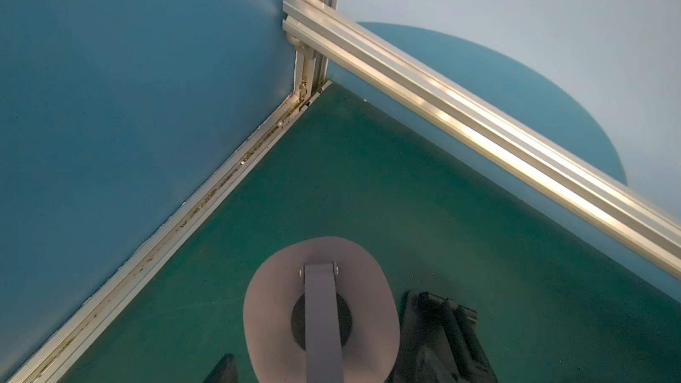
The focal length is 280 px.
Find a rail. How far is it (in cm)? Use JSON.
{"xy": [493, 128], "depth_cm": 26.6}
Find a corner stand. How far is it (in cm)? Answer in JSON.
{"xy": [273, 316], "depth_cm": 15.2}
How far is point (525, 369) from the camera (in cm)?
26.8
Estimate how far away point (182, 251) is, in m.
0.264
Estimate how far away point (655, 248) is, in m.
0.250
